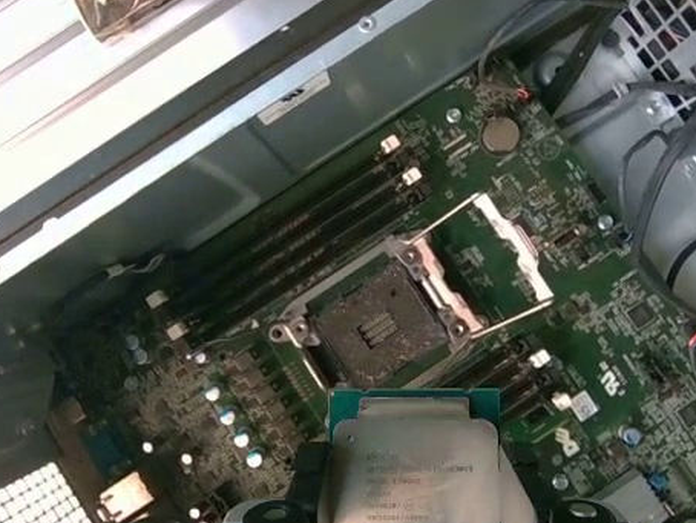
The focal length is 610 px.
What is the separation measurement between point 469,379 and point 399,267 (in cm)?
7.0

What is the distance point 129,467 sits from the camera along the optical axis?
332mm

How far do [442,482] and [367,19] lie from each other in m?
0.136

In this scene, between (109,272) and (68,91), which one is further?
(68,91)

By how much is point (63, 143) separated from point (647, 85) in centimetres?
34.2

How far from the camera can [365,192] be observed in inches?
12.97

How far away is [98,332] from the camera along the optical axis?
342 mm

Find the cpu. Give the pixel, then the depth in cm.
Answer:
[405,488], 15.7 cm

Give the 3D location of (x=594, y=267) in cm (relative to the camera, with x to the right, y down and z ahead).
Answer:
(13.3, 0.3, 32.3)

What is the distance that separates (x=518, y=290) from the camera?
1.066 feet

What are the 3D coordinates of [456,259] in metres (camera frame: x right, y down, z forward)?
(0.059, -0.001, 0.328)

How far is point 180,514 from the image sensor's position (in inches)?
12.97

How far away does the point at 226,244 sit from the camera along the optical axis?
337 mm

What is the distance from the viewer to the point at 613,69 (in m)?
0.343

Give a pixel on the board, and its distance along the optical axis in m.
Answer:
(600,368), 0.321 m

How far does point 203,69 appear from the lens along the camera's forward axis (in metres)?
0.365

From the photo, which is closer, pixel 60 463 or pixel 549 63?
pixel 60 463

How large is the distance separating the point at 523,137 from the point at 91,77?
0.260 metres

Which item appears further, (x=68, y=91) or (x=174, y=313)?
(x=68, y=91)
